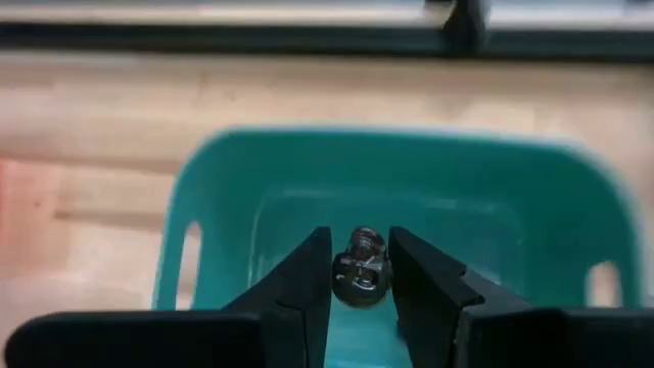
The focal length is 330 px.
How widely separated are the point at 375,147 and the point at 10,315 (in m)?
0.31

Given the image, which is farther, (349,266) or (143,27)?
(143,27)

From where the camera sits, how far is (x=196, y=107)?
0.26 meters

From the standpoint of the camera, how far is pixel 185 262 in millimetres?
231

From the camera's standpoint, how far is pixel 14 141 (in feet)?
0.90

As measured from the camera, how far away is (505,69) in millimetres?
219

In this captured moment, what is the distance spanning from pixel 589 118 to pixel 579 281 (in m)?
0.11

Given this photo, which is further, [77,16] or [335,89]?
[77,16]

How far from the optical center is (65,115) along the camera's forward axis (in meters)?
0.27

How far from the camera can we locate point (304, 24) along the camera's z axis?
0.775 ft

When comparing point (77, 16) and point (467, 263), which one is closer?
point (467, 263)

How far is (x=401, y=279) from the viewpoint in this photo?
0.09 meters

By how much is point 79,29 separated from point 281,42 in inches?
6.95

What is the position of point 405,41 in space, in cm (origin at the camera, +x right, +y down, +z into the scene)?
(4.9, -9.7, 22.4)

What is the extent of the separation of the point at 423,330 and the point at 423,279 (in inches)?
0.48

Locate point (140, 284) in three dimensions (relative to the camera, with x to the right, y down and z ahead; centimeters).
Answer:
(-14.1, 7.4, 24.0)

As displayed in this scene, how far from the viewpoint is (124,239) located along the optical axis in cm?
24.7

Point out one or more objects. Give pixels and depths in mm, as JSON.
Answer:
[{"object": "small dark trinket", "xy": [360, 268], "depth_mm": 91}]
